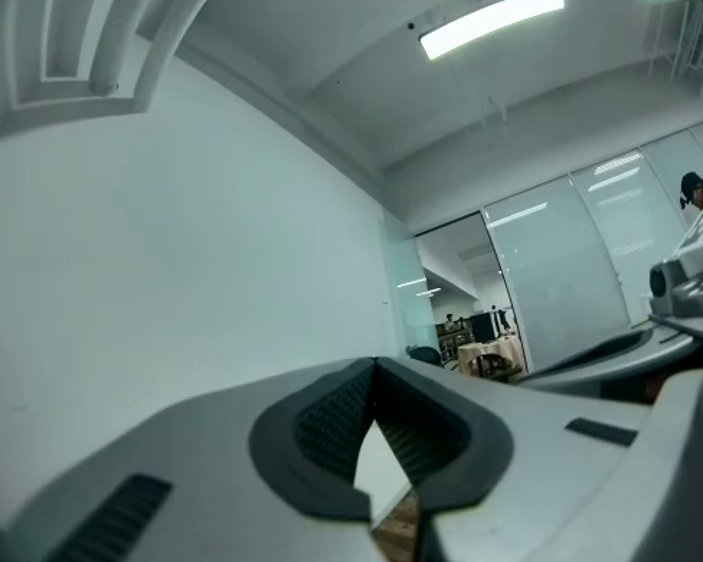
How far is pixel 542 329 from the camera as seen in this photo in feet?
5.17

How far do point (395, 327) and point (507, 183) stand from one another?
192.9cm

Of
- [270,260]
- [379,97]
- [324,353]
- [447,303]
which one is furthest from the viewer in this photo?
[447,303]

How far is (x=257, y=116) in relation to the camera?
105.0cm

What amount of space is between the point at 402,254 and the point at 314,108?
5.527ft

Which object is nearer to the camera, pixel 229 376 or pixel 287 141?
pixel 229 376

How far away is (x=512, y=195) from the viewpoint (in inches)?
71.26

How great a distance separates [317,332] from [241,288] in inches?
16.98

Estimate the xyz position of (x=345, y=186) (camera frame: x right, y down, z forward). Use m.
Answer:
(-0.061, -0.763, 1.658)

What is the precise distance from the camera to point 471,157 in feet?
6.83

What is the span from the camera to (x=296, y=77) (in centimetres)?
137.3

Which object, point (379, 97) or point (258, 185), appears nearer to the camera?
point (258, 185)

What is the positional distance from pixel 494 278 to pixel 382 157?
161.28 inches

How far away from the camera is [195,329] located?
0.66 metres

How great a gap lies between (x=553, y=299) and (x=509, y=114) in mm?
2202

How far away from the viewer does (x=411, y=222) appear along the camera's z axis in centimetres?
250.7

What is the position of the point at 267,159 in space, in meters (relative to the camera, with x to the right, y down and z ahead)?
(-0.484, -0.666, 1.069)

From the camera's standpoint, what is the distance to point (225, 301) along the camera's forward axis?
2.532 ft

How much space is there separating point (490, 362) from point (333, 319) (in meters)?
2.80

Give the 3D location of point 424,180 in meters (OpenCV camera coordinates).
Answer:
(0.904, -1.250, 2.438)

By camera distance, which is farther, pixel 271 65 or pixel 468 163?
pixel 468 163

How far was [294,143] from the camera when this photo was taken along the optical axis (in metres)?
1.28

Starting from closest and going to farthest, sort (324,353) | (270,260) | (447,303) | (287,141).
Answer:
(270,260), (324,353), (287,141), (447,303)
